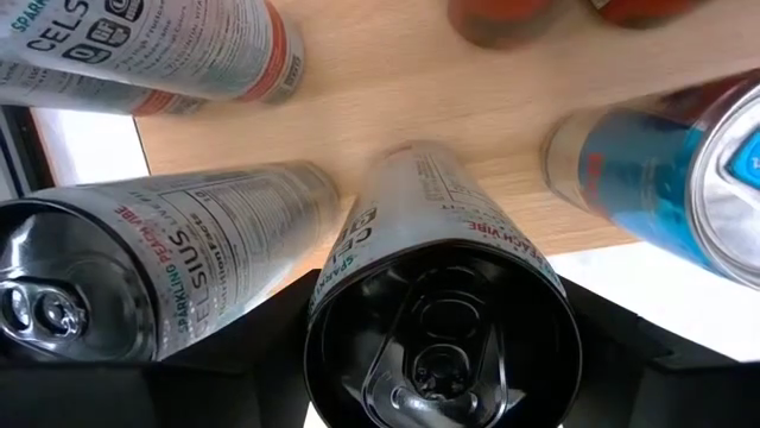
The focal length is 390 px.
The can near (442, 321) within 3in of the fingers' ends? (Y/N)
Y.
